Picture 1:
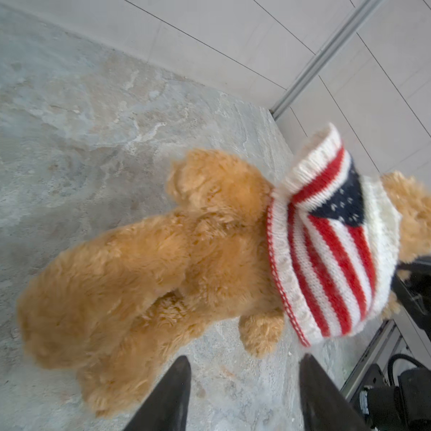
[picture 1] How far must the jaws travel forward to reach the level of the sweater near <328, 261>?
36 mm from the fingertips.
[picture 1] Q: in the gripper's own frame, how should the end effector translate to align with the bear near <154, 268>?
You'd go 45 mm to the left and 15 mm up.
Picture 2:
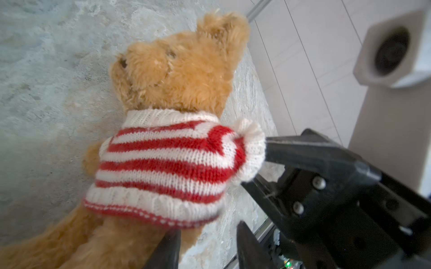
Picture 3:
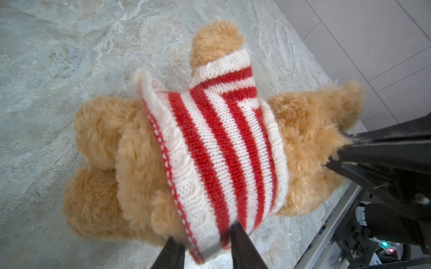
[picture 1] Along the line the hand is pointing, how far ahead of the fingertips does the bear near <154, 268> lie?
42 mm more.
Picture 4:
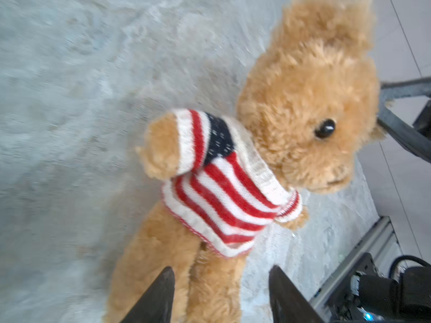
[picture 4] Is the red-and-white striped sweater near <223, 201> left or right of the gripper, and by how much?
Around 3 mm to the right.
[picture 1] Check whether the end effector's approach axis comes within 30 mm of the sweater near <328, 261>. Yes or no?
no
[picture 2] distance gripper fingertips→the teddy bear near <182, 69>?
106 mm in a straight line.
